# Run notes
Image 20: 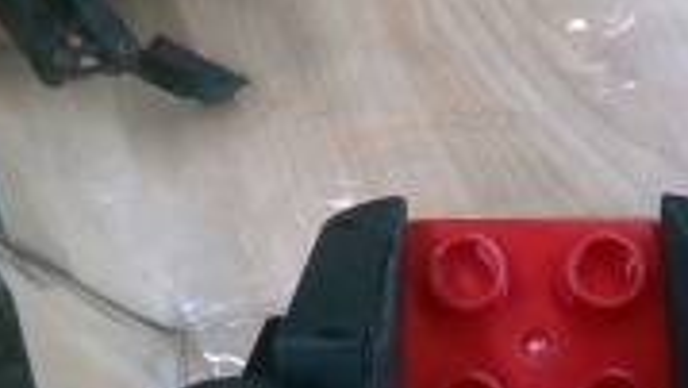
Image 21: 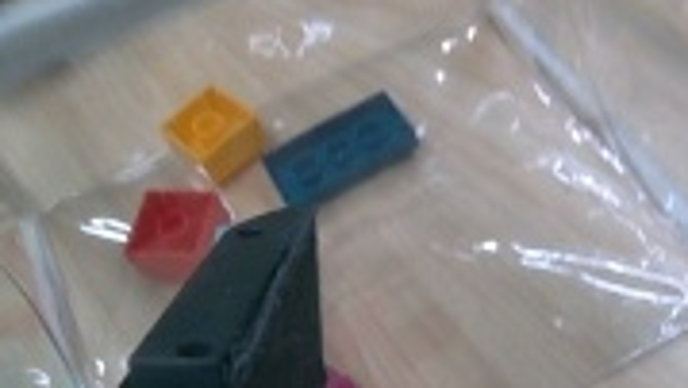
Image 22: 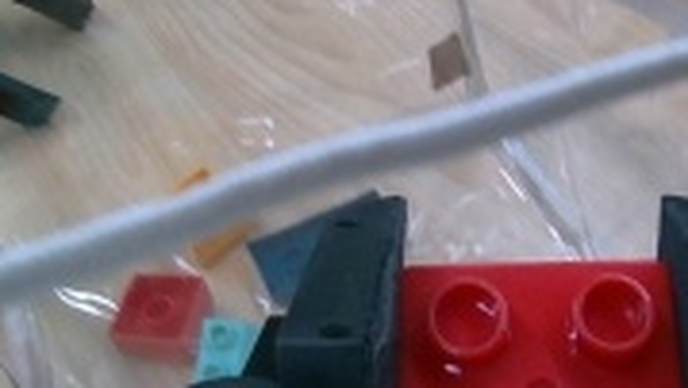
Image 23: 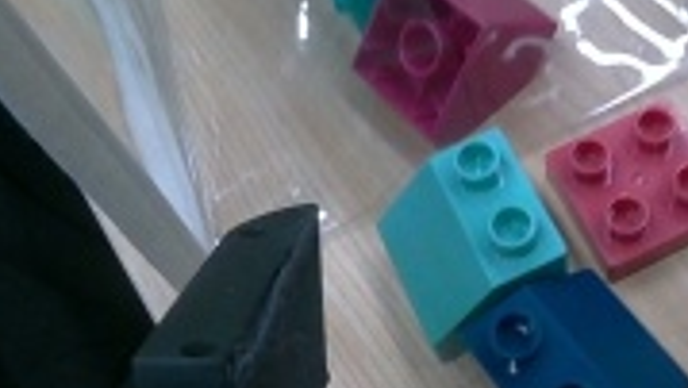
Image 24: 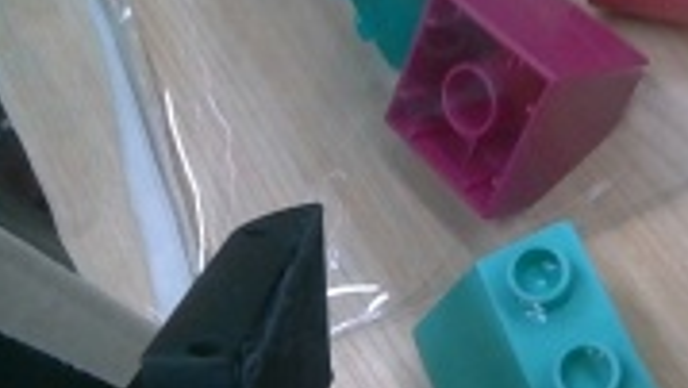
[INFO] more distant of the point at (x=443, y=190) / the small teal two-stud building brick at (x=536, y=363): the point at (x=443, y=190)
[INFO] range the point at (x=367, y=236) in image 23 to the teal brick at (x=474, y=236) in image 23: 42 mm
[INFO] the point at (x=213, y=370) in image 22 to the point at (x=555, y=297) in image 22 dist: 249 mm
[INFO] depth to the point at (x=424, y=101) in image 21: 383 mm
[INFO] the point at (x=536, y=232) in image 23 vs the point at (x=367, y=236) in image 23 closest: the point at (x=536, y=232) in image 23
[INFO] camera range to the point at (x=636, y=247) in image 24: 146 mm
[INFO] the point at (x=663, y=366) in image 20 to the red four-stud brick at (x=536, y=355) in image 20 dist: 15 mm
